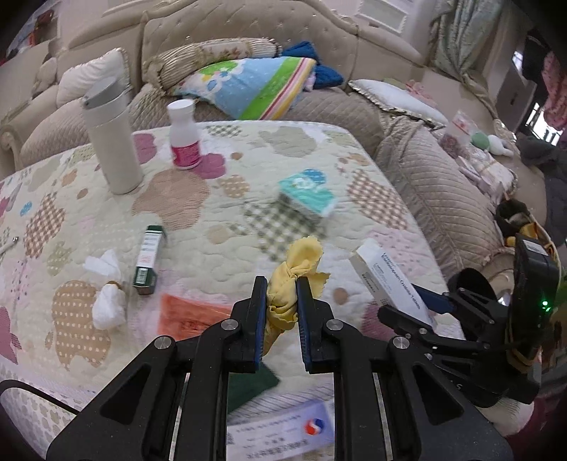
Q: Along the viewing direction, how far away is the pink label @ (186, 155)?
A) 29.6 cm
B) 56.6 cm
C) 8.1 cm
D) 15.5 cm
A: A)
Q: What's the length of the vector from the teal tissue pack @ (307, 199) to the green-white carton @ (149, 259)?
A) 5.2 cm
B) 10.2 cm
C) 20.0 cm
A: C)
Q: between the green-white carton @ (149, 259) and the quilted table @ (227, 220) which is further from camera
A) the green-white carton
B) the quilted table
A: B)
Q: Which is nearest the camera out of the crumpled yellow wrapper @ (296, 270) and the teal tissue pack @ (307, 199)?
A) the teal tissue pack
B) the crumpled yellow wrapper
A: B)
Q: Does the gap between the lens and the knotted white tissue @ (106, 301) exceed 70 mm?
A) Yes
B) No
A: A)
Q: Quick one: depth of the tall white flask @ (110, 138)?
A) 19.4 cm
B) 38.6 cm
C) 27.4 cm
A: A)
